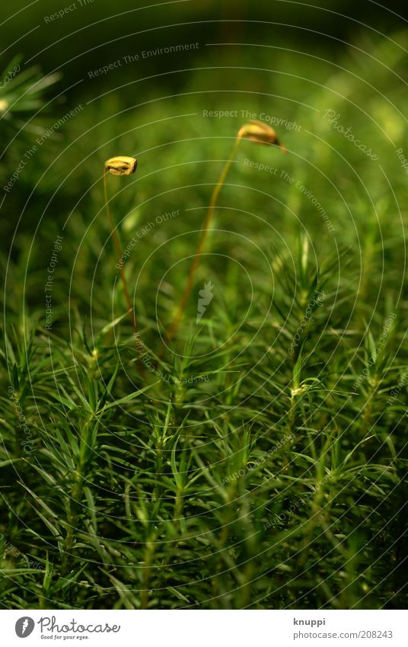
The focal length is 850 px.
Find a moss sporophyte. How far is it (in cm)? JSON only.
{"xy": [243, 133], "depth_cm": 10.7}
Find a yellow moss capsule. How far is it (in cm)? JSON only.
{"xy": [260, 133], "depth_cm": 10.7}
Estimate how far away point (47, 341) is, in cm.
10.8
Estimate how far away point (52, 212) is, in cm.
13.1
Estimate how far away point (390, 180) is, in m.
0.139
